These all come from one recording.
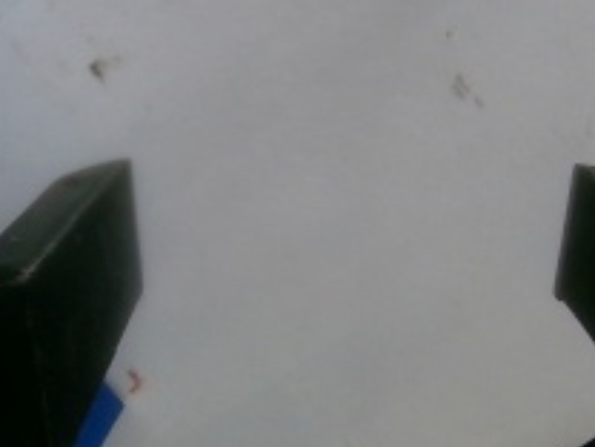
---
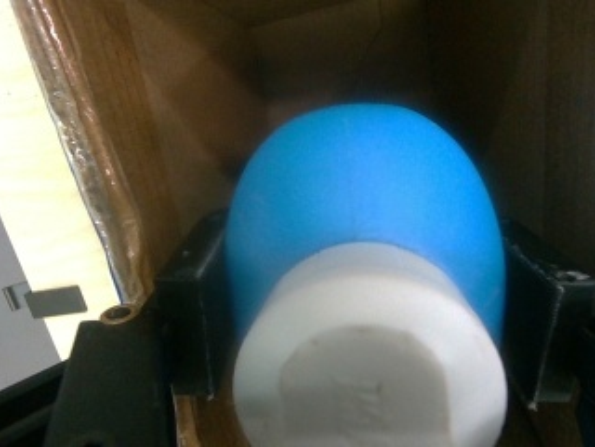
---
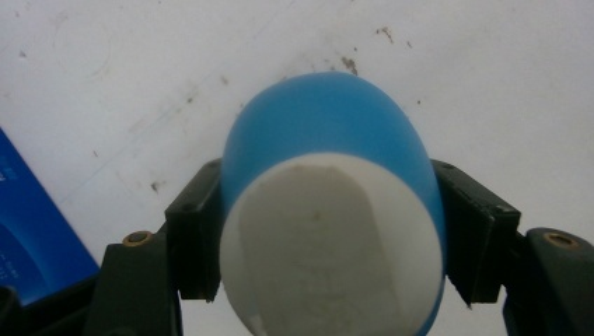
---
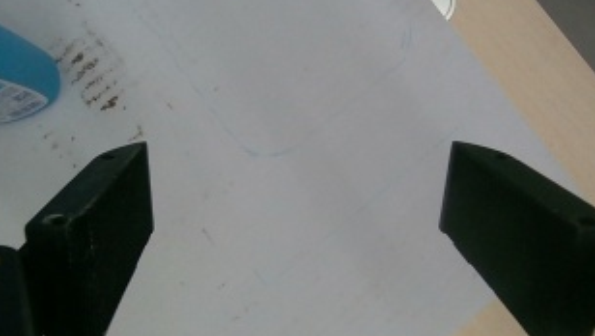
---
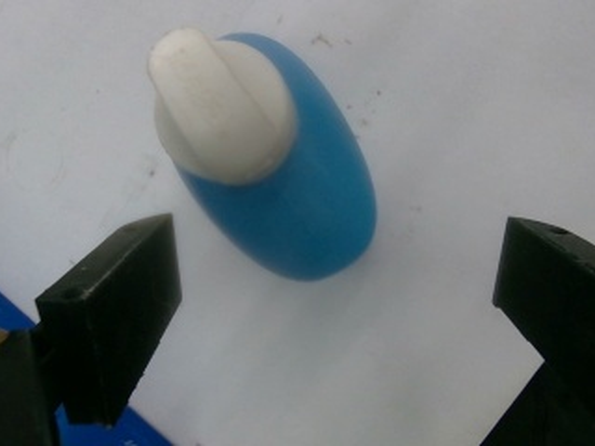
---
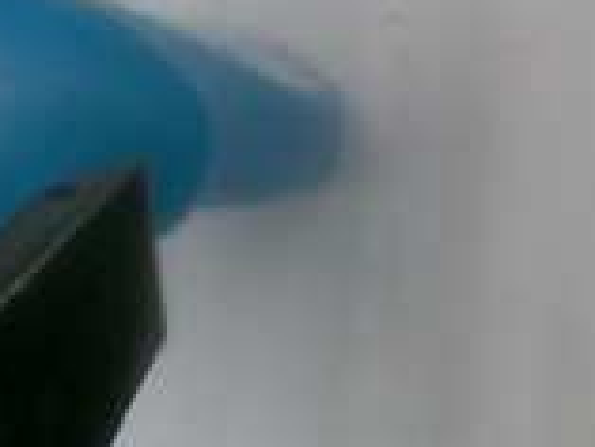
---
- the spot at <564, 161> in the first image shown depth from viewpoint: 250 millimeters
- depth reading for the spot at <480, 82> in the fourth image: 362 millimeters
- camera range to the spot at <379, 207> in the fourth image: 346 millimeters
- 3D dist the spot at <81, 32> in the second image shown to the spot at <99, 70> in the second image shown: 7 millimeters
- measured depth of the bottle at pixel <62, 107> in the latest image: 146 millimeters
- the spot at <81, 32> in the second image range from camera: 73 millimeters
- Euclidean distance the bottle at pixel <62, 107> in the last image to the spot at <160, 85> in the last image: 20 millimeters
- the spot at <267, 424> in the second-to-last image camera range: 284 millimeters
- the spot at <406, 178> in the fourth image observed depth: 350 millimeters
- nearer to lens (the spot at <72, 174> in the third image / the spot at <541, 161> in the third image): The spot at <541, 161> in the third image
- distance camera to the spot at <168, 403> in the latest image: 336 millimeters
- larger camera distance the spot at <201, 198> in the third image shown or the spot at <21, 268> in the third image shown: The spot at <21, 268> in the third image shown
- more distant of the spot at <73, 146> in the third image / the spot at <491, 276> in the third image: The spot at <73, 146> in the third image
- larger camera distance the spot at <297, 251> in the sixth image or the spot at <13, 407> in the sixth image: The spot at <297, 251> in the sixth image
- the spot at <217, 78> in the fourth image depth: 330 millimeters
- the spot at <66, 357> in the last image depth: 83 millimeters
